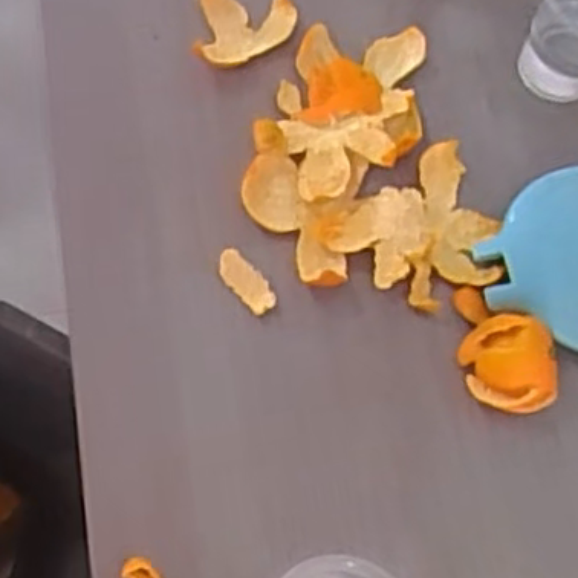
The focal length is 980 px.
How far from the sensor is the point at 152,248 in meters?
0.608

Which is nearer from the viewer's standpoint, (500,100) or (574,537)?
(574,537)

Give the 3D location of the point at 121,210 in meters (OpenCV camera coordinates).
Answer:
(-0.109, -0.051, 0.629)

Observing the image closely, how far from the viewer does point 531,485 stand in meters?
0.576

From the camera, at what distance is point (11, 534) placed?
906mm

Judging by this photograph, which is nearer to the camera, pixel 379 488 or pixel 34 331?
pixel 379 488

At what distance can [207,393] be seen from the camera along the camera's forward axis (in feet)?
1.902

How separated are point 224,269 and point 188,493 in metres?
0.135

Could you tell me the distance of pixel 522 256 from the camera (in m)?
0.601

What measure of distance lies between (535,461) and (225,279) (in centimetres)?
20.6

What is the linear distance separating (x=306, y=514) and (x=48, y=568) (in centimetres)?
42.3

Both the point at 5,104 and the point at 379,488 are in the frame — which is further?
the point at 5,104

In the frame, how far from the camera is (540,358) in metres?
0.568

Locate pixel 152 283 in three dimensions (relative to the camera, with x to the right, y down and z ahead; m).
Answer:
(-0.084, -0.003, 0.599)

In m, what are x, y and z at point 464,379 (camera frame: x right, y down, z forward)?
(0.100, 0.052, 0.584)

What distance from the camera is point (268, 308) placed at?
1.955ft

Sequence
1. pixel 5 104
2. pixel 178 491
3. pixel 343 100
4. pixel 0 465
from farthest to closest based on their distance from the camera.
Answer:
pixel 5 104, pixel 0 465, pixel 343 100, pixel 178 491

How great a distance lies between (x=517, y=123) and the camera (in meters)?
0.678

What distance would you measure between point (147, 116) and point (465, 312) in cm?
24.7

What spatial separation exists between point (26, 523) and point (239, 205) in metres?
0.457

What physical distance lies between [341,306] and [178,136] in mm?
158

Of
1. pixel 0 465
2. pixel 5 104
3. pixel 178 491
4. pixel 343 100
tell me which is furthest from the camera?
pixel 5 104

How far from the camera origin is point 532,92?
2.216ft
